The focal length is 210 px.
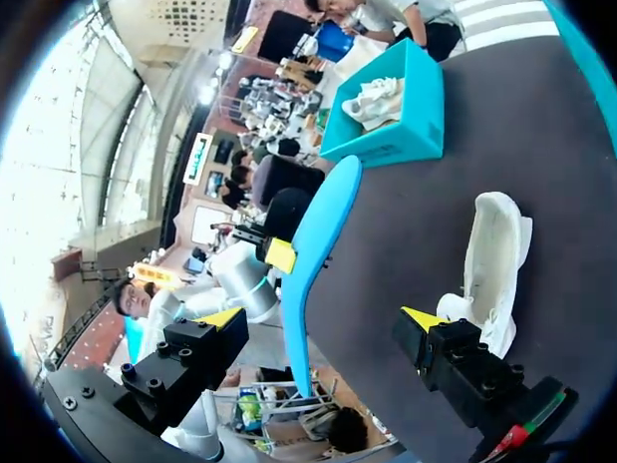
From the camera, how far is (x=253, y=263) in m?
0.42

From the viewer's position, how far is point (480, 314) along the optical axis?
208 mm

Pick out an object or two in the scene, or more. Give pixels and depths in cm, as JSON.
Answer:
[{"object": "insole", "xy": [315, 259], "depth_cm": 15.5}, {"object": "shoe", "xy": [488, 259], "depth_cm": 21.0}]

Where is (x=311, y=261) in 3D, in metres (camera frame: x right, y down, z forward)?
(0.002, 0.023, 0.158)

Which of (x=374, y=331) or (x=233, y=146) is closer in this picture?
(x=374, y=331)

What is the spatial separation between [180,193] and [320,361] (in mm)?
7413

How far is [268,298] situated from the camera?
0.44m

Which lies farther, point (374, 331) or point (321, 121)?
point (321, 121)

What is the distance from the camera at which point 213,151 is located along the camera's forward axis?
20.697 ft

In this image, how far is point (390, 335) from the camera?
413 mm

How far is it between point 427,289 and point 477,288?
0.13 meters

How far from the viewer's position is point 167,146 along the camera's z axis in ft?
17.94

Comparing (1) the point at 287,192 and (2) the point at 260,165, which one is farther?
(2) the point at 260,165

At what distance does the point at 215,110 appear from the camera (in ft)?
18.94

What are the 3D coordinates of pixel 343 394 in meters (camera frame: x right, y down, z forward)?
(0.288, 1.479, 1.464)

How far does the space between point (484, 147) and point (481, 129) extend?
0.145ft

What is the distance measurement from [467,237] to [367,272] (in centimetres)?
29.6

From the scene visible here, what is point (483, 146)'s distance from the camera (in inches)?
10.68
